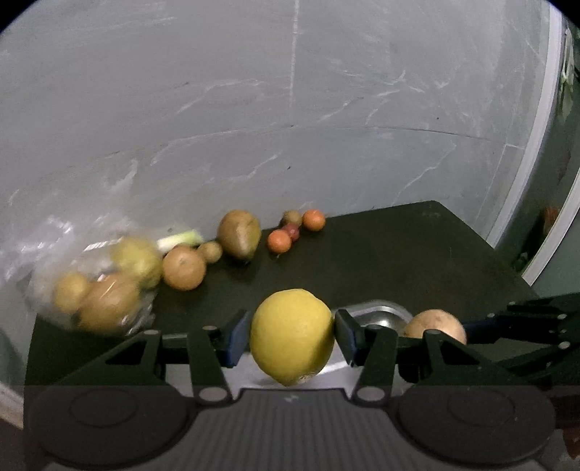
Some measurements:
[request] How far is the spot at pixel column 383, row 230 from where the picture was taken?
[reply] Approximately 15.3 in
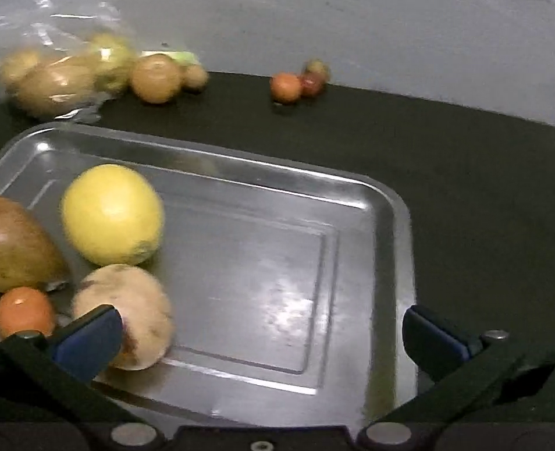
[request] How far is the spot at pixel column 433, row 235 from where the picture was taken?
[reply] Approximately 11.9 in
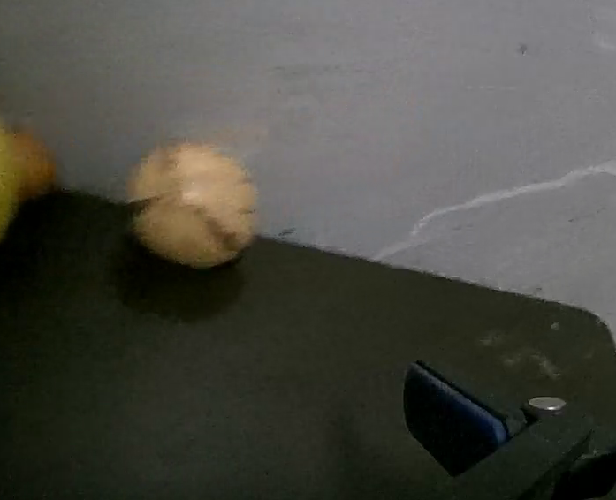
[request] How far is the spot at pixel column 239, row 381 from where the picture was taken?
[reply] Approximately 8.7 in
